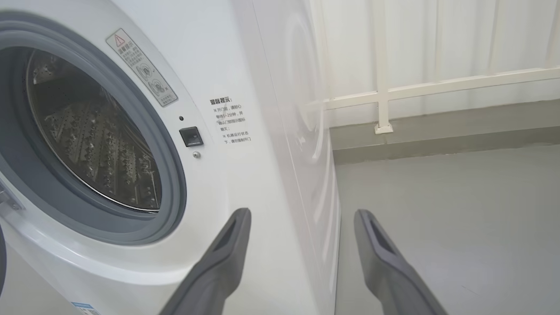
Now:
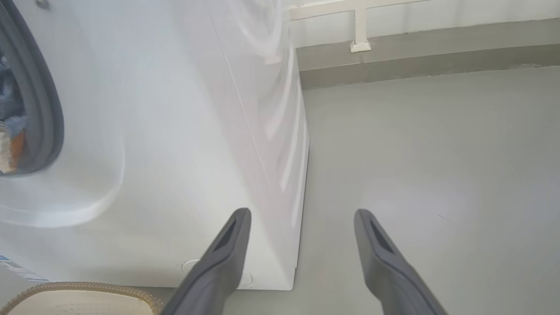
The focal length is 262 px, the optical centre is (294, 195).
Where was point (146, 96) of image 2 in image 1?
[249, 205]
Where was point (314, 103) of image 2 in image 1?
[345, 179]
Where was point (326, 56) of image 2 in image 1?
[354, 137]
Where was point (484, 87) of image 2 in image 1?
[500, 164]
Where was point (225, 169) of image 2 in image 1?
[291, 250]
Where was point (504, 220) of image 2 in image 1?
[524, 291]
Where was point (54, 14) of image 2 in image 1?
[201, 159]
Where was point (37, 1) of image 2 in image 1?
[194, 154]
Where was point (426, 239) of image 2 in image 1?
[452, 308]
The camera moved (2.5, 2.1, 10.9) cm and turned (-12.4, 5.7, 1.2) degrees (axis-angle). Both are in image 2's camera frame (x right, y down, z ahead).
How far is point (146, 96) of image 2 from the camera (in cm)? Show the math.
In image 1: (249, 205)
Lens distortion: small
Without the rotation = (249, 205) rotated by (12.4, -5.7, -1.2) degrees = (220, 149)
Parallax in x = 220 − 146 = 74 px
Pixels from centre = 220 − 294 = -74 px
Depth = (focal length × move right − pixels from centre × move ahead) / parallax = (262 × 2.5 − (-74) × 10.9) / 74 = (655 − (-806.6)) / 74 = 1461.6 / 74 = 19.8 cm
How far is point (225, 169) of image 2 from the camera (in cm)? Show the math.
In image 1: (291, 250)
Lens distortion: small
Without the rotation = (291, 250) rotated by (12.4, -5.7, -1.2) degrees = (266, 193)
Parallax in x = 266 − 225 = 41 px
Pixels from centre = 266 − 294 = -28 px
Depth = (focal length × move right − pixels from centre × move ahead) / parallax = (262 × 2.5 − (-28) × 10.9) / 41 = (655 − (-305.2)) / 41 = 960.2 / 41 = 23.4 cm
